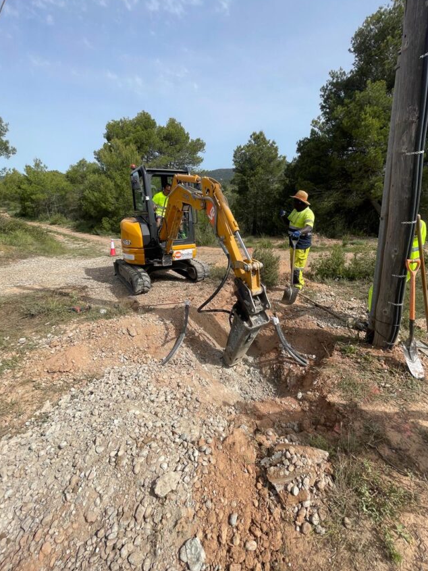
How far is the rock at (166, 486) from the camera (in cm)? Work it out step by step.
Edges: (153, 493), (180, 474)
Actual size ~ 23.9 cm
Size in the image = sqrt((180 - 153)**2 + (493 - 474)**2) = 33 px
Focal length ~ 280 px
Depth = focal length * actual size / size in the image = 280 * 23.9 / 33 = 202.8 cm
